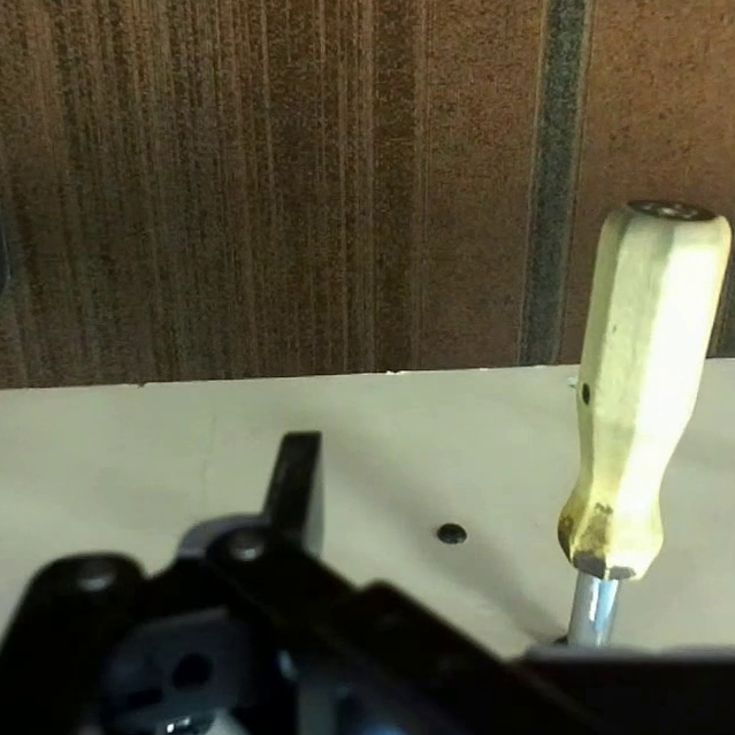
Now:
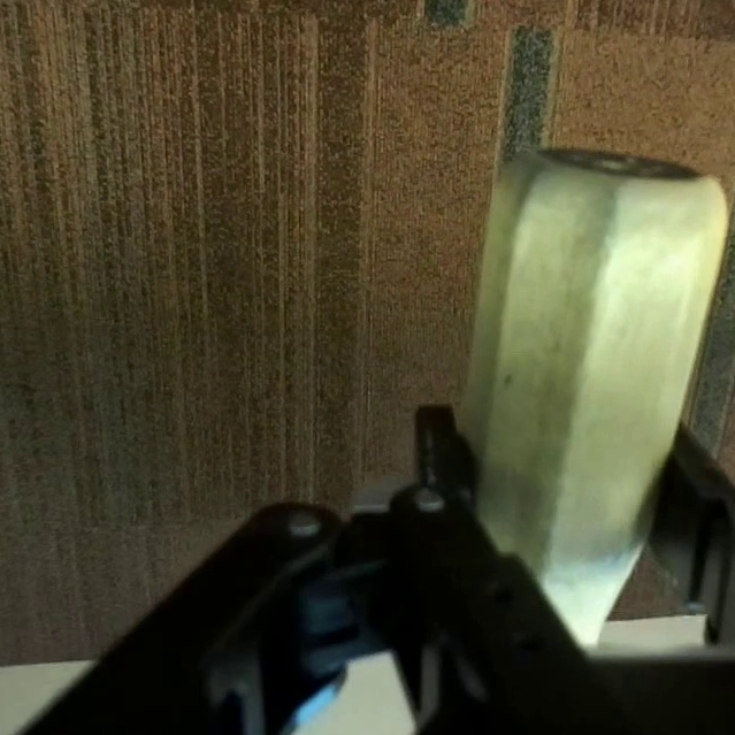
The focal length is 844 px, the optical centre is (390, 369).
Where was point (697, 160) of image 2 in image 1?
[734, 23]
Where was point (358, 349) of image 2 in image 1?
[414, 217]
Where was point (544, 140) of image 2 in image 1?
[588, 6]
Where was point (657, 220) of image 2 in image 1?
moved
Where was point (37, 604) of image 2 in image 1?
hidden
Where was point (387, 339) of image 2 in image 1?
[441, 207]
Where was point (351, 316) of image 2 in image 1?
[407, 185]
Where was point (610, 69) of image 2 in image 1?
out of view
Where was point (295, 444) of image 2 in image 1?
[356, 313]
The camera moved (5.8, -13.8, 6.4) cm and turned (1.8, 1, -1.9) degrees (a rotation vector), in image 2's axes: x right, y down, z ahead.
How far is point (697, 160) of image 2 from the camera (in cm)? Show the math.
In image 1: (734, 23)
Lens distortion: small
Without the rotation = (734, 23) rotated by (-1.8, -1, 1.9) degrees = (724, 67)
Shift in y = 67 - 160 = -93 px
Pixels from centre = 67 - 369 = -302 px
Depth = (focal length * move down - pixels from centre * move ahead) / shift = (844 * (-13.8) - (-302) * 6.4) / (-93) = (-11647.2 - (-1932.8)) / (-93) = -9714.4 / (-93) = 104.5 cm
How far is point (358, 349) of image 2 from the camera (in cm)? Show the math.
In image 1: (414, 217)
Lens distortion: small
Without the rotation = (414, 217) rotated by (-1.8, -1, 1.9) degrees = (404, 245)
Shift in y = 245 - 349 = -104 px
Pixels from centre = 245 - 369 = -124 px
Depth = (focal length * move down - pixels from centre * move ahead) / shift = (844 * (-13.8) - (-124) * 6.4) / (-104) = (-11647.2 - (-793.6)) / (-104) = -10853.6 / (-104) = 104.4 cm
